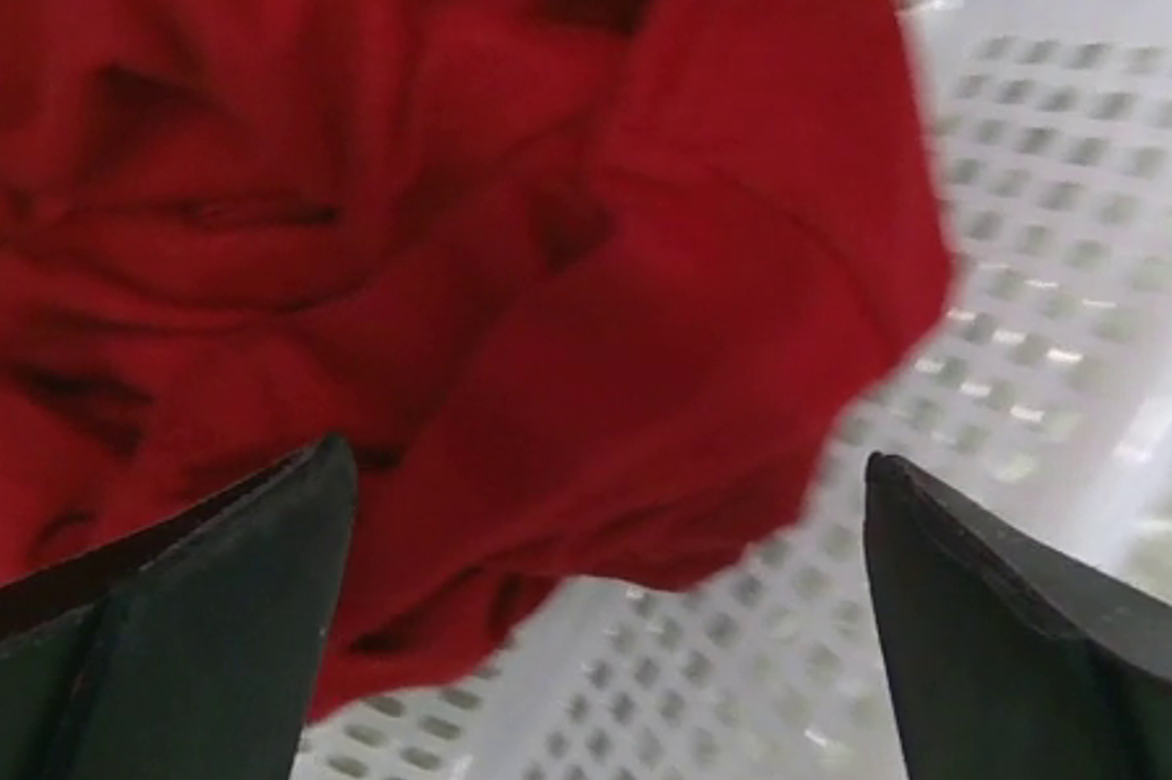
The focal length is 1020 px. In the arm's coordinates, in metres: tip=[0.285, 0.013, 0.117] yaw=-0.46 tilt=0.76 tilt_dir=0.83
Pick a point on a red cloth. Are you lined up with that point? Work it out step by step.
Red cloth: at (422, 89)
Where the gripper would land if it went straight down: (580, 437)
Gap right in the picture ≈ -0.023 m
Gap up in the picture ≈ 0.056 m
Picture right, in the arm's axes = (cos(yaw), sin(yaw)) = (cos(-0.46), sin(-0.46)) = (0.896, -0.444)
Picture up, in the arm's axes = (-sin(yaw), cos(yaw)) = (0.444, 0.896)
Move = gap right * picture right + gap up * picture up = -0.023 * (0.896, -0.444) + 0.056 * (0.444, 0.896) = (0.004, 0.060) m
Goal = tip + move = (0.285, 0.013) + (0.004, 0.060) = (0.289, 0.073) m
Length of the move = sqrt(0.004^2 + 0.060^2) = 0.060 m
Lined up (within 0.02 m)? 0.060 >= 0.02, so no
